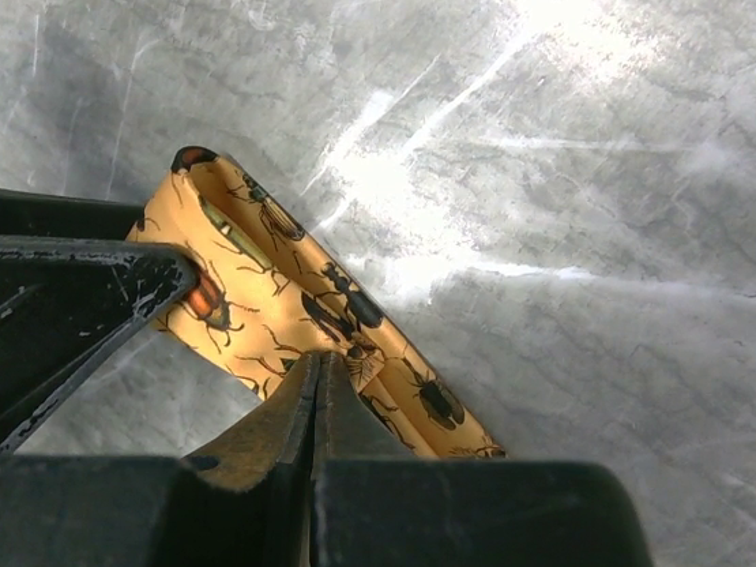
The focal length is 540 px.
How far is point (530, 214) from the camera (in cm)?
12.3
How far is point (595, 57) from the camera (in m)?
0.108
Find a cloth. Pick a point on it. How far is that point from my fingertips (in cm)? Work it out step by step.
Where the fingertips would meet: at (320, 366), depth ≈ 14.9 cm
Cloth: at (273, 299), depth ≈ 13.9 cm
Ahead = object depth − fingertip depth = 13.9 − 14.9 = -1.0 cm
Right of the fingertips ≈ -1.2 cm
Down from the fingertips ≈ -1.9 cm
Distance = √(ahead² + right² + down²) = √((-1.0)² + (-1.2)² + (-1.9)²) = 2.5 cm
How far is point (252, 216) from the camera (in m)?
0.149
